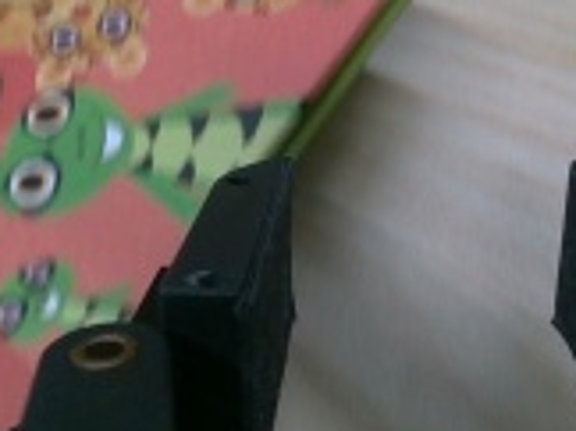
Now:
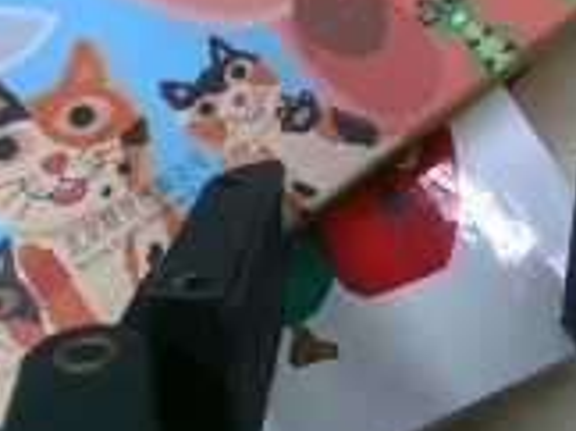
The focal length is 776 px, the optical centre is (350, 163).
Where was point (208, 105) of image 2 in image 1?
out of view
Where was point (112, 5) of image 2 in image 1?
out of view
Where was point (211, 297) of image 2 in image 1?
on the gripper
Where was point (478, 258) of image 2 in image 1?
out of view
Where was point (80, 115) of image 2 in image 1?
out of view
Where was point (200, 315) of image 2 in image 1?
on the gripper
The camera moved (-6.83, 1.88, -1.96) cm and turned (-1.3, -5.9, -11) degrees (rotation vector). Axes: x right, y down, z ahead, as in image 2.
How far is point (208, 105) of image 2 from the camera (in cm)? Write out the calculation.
Match in image 1: out of view, so can't triangulate
Depth by eye ≈ 11.4 cm
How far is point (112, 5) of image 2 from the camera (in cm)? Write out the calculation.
Match in image 1: out of view, so can't triangulate
Depth by eye ≈ 12.1 cm
